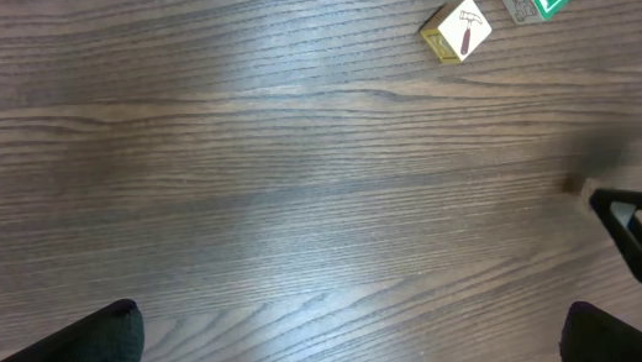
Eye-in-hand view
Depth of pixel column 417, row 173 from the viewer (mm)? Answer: Depth: 315mm.
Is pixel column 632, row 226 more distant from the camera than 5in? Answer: yes
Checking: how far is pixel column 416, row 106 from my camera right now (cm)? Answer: Approximately 30.0cm.
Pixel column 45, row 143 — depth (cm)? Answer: About 25.8cm from the camera.
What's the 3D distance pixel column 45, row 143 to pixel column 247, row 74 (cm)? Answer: Just about 13.2cm.
